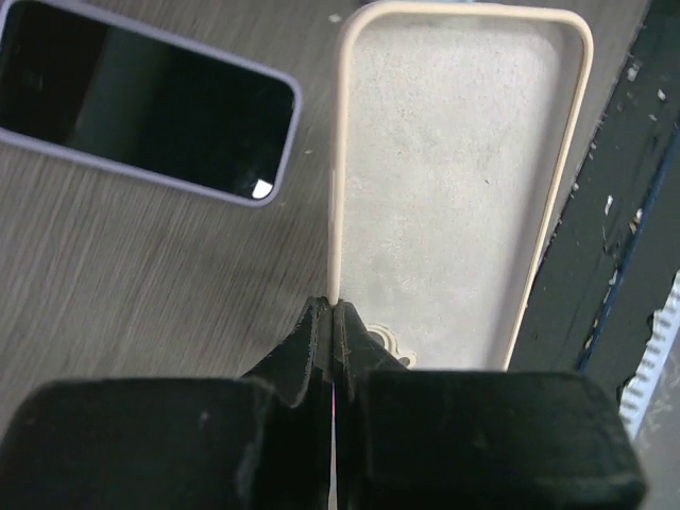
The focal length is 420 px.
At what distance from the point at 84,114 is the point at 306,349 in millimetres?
193

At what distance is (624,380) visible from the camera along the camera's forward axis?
298 mm

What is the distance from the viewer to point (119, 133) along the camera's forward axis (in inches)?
8.43

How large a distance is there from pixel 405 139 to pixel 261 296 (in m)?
0.15

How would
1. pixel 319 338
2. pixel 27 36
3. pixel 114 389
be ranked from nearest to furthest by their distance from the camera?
pixel 114 389 → pixel 319 338 → pixel 27 36

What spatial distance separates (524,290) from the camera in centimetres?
16.1

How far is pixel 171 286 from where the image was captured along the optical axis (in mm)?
234

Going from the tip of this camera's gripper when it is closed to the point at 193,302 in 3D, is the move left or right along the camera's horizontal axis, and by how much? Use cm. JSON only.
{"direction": "left", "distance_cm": 8.1}

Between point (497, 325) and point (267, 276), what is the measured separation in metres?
0.13

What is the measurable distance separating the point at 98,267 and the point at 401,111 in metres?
0.19

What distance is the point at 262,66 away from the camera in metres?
0.23

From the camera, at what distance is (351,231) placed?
13.6 cm

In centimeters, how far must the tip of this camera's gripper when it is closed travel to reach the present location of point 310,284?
10.2

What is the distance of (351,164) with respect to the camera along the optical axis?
0.413ft

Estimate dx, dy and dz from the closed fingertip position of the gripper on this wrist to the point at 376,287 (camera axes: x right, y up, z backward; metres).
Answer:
(0.016, 0.008, 0.001)

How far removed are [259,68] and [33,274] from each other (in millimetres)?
164

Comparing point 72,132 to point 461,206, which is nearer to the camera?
point 461,206

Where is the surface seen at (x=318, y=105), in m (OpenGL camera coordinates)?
(-0.013, 0.089, -0.246)

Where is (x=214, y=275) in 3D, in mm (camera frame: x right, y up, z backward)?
(-73, -11, -239)

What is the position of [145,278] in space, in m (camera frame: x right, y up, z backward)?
(-0.109, -0.012, -0.231)

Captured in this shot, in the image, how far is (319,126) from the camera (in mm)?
246

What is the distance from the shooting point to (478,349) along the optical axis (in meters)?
0.17

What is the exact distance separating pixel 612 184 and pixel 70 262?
347 millimetres

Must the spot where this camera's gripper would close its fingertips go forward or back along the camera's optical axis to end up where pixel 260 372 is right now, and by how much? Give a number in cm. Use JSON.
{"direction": "back", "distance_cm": 6.7}

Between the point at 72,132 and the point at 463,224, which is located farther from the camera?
the point at 72,132

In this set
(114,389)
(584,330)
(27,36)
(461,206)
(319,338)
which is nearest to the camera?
(114,389)

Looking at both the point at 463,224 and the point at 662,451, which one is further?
the point at 662,451
